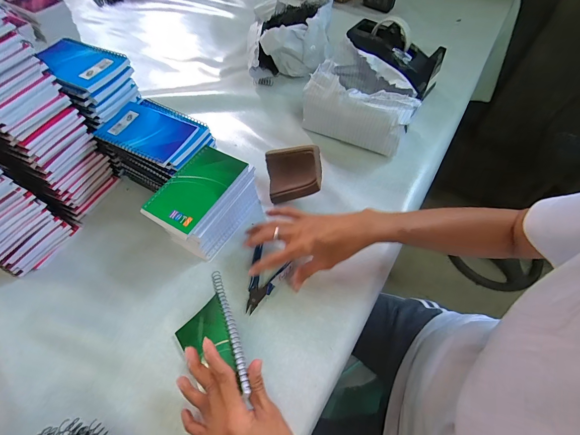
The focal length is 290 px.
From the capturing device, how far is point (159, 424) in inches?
12.85

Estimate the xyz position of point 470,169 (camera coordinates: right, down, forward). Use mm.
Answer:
(743, -197, 1199)

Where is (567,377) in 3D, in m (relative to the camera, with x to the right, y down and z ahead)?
(0.205, 0.119, 0.215)

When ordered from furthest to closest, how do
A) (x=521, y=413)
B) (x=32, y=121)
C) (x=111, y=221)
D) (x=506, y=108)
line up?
(x=506, y=108) > (x=111, y=221) > (x=32, y=121) > (x=521, y=413)

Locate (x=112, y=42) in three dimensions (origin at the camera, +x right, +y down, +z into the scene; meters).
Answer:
(-0.534, -0.527, 0.876)

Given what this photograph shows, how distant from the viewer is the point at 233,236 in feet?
1.51

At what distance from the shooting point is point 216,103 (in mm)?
646

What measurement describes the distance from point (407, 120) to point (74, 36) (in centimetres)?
87.6

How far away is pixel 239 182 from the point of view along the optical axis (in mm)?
405

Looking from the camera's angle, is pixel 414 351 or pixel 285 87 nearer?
pixel 414 351

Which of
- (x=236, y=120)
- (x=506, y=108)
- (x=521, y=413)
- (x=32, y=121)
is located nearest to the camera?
(x=521, y=413)

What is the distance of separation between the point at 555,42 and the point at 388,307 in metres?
1.26

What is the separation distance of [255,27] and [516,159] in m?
1.07

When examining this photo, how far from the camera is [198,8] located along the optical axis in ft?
2.92

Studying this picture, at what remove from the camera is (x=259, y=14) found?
0.66 meters

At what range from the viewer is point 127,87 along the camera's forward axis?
17.63 inches

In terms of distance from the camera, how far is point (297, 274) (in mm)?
389

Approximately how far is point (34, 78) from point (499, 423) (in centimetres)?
61.0

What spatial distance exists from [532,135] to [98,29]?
1.50 m

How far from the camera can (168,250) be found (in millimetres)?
441

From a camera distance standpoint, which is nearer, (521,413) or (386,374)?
(521,413)

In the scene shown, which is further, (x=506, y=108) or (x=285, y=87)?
(x=506, y=108)

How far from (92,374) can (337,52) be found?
2.115 feet
